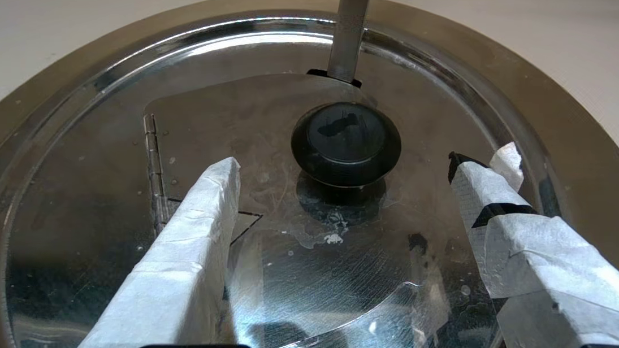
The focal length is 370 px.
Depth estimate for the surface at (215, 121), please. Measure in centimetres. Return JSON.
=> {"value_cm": 17.1}
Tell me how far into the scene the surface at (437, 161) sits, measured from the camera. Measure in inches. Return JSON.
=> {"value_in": 6.3}
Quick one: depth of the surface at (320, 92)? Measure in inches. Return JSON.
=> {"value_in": 7.2}
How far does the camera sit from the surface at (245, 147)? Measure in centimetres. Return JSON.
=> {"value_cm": 16.4}
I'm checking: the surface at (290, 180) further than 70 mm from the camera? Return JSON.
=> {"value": true}
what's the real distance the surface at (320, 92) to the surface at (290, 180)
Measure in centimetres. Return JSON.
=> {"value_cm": 5.4}
